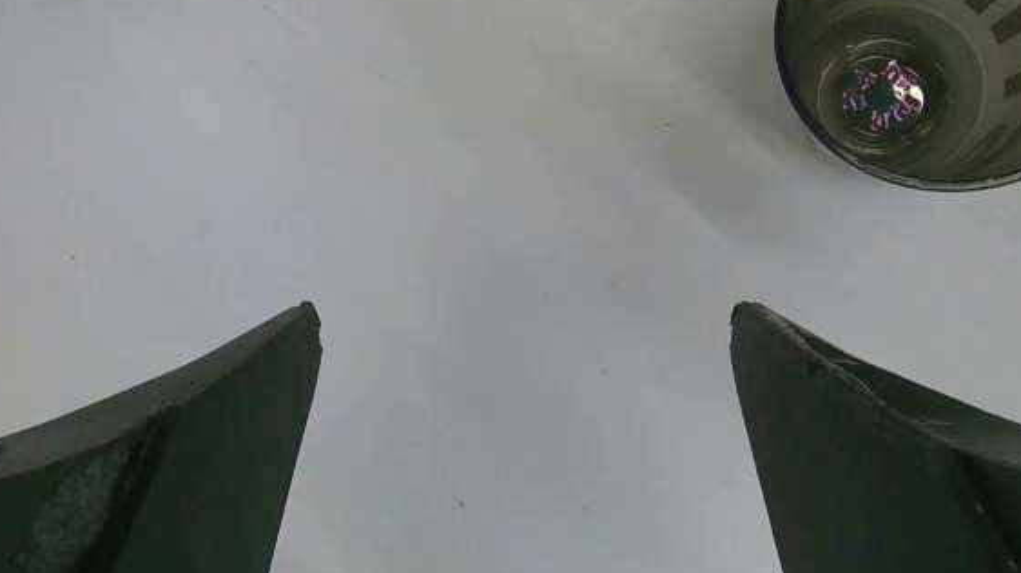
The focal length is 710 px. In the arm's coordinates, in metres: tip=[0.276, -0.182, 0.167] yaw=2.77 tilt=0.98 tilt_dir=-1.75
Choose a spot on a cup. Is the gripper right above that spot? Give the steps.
Cup: pixel (942, 20)
Where the gripper would land: (629, 306)
Error right in the image ≈ 0.117 m
Error up in the image ≈ 0.101 m
Image right, in the arm's axes = (cos(yaw), sin(yaw)) = (cos(2.77), sin(2.77)) = (-0.932, 0.363)
Image up, in the arm's axes = (-sin(yaw), cos(yaw)) = (-0.363, -0.932)
Move = error right × image right + error up × image up = 0.117 × (-0.932, 0.363) + 0.101 × (-0.363, -0.932) = (-0.146, -0.052) m
New position = tip + move = (0.276, -0.182) + (-0.146, -0.052) = (0.130, -0.234) m
Length of the move = √((-0.146)² + (-0.052)²) = 0.155 m
Lined up (within 0.02 m)? 0.155 ≥ 0.02, so no
